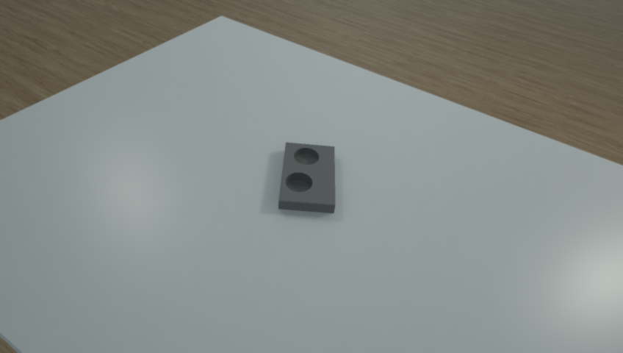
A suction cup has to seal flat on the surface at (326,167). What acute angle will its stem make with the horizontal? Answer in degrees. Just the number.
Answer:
90
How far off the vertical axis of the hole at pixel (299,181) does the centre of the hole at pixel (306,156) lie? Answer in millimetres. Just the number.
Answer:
46
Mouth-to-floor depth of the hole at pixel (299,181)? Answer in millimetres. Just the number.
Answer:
13
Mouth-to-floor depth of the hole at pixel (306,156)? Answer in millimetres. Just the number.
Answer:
10
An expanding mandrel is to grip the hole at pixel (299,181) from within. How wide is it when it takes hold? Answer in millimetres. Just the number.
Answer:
32
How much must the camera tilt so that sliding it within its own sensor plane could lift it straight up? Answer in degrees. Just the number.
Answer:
45
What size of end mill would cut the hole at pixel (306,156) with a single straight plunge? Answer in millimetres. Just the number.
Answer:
32
